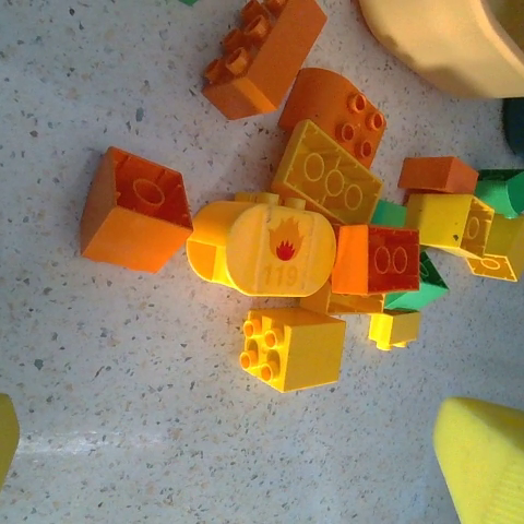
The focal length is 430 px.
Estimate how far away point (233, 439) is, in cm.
22.4
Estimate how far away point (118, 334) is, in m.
0.179
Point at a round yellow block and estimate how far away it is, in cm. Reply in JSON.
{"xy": [278, 251], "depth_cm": 17.9}
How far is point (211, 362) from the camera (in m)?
0.208
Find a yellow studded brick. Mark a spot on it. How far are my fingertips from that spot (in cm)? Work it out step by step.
Where the fingertips would meet: at (224, 417), depth ≈ 9.3 cm
Yellow studded brick: at (295, 349), depth ≈ 19.4 cm
Forward = object depth - fingertip depth = 19.4 - 9.3 = 10.1 cm
Right of the fingertips ≈ 3.4 cm
Down from the fingertips ≈ 0.6 cm
Distance = √(forward² + right² + down²) = √(10.1² + 3.4² + 0.6²) = 10.7 cm
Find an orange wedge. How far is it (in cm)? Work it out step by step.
Pixel: (137, 207)
Opposite edges: (87, 199), (192, 231)
Span in pixels = √((192 - 87)² + (231 - 199)²) = 110 px
Physical span ≈ 4.1 cm
Depth = focal length · physical span / span in pixels = 430 · 4.1 / 110 = 16.0 cm
